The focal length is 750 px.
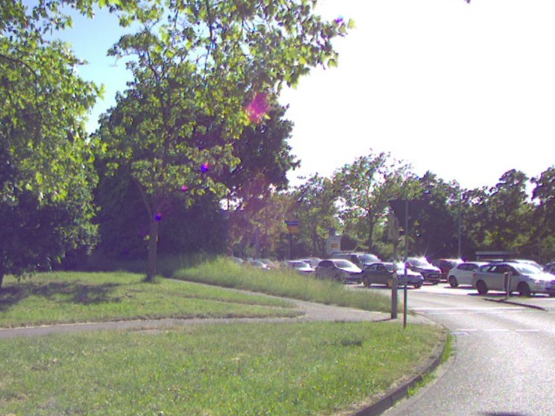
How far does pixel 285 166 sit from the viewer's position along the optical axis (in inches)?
1789

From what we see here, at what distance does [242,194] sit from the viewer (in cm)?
4481

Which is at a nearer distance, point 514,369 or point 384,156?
point 514,369

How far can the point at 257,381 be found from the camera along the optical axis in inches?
331

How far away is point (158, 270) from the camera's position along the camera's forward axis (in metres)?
34.4

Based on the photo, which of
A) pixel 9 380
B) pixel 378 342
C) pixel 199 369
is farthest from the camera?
pixel 378 342

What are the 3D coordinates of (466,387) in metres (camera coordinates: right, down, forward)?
(2.31, 2.20, 10.10)

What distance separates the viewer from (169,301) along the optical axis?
21.3m

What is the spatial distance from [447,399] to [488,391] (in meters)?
0.95

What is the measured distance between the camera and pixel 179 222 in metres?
39.8

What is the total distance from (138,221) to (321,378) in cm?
3256

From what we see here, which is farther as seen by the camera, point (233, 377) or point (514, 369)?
point (514, 369)

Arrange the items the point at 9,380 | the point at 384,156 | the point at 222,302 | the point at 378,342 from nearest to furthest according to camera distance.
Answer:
the point at 9,380 → the point at 378,342 → the point at 222,302 → the point at 384,156

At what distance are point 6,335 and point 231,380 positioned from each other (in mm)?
6073

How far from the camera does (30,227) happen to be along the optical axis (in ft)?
61.9

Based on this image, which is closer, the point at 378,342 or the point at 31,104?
the point at 31,104

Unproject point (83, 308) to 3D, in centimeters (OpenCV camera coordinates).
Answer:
(-495, 248, 1868)

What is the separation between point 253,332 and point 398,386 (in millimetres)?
6008

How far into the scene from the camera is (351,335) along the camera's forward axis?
14.6m

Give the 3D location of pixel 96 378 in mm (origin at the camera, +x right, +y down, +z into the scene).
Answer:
(-2089, 1906, 8415)

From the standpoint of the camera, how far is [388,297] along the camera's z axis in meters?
28.2

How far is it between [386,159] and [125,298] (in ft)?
184

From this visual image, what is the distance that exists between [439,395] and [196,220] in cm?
3394
